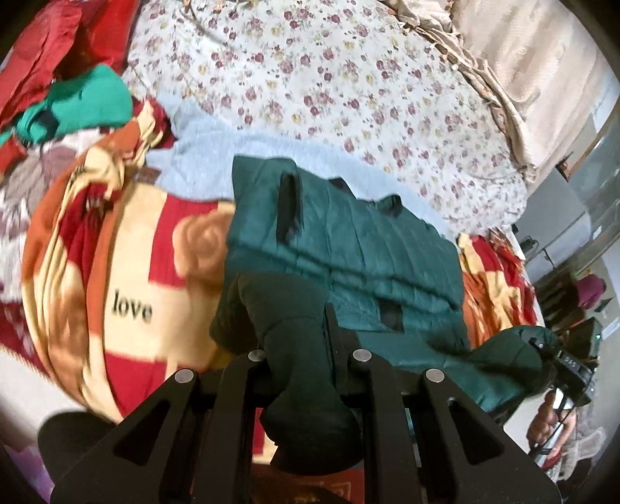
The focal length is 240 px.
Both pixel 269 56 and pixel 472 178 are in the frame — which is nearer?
pixel 269 56

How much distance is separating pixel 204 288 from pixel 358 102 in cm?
51.7

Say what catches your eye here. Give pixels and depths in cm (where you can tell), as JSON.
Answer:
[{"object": "light blue towel", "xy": [216, 143], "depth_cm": 39.7}, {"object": "dark green quilted jacket", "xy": [348, 248]}, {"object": "floral sheet", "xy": [329, 78], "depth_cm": 44.2}]

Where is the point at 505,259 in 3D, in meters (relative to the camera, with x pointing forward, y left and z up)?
(0.643, -0.720, -0.019)

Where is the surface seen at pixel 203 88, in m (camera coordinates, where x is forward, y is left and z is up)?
(0.396, 0.227, 0.363)

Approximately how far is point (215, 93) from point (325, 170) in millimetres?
306

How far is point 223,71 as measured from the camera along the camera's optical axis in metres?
0.398

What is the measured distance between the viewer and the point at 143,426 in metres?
0.045

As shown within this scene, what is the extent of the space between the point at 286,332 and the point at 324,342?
0.015 meters

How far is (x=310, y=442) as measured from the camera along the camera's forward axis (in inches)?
2.22

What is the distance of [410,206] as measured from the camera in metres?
0.566

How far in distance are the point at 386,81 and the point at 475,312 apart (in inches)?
25.29

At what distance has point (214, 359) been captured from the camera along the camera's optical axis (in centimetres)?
21.4

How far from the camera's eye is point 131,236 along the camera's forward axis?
0.823 ft

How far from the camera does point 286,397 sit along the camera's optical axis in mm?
66

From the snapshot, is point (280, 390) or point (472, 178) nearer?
point (280, 390)

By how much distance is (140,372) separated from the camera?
177mm

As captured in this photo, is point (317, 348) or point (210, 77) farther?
point (210, 77)
